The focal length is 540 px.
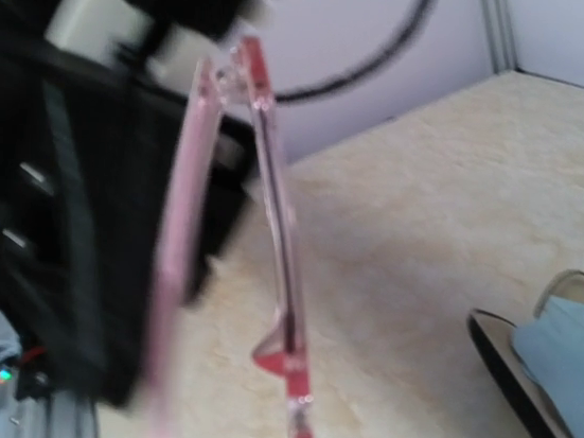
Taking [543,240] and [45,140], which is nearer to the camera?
[45,140]

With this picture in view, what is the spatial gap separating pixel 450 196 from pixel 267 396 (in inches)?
11.57

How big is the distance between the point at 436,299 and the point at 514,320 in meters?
0.070

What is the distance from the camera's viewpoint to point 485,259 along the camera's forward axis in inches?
17.89

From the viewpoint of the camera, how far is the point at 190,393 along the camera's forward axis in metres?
0.423

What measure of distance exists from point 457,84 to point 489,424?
0.678m

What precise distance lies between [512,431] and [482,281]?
151mm

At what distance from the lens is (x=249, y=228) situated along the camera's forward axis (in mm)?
633

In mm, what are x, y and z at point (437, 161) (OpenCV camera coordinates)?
(175, -69, 638)

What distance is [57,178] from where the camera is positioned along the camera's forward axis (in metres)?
0.119

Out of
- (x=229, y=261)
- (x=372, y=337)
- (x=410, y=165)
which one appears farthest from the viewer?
(x=410, y=165)

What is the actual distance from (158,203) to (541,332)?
31.4 centimetres

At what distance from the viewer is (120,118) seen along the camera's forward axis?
13.2cm

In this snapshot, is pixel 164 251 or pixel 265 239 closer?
pixel 164 251

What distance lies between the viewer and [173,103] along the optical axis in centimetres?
15.0

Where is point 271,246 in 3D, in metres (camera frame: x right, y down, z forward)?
(-0.022, 0.030, 0.584)

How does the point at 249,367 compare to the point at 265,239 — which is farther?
the point at 265,239

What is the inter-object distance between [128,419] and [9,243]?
1.057ft

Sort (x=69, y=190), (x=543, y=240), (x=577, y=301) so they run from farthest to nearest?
1. (x=543, y=240)
2. (x=577, y=301)
3. (x=69, y=190)

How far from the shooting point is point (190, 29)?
14.4 cm

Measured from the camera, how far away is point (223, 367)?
1.445ft

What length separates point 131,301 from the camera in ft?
0.342

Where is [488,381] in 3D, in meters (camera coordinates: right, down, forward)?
(0.132, 0.110, 0.346)
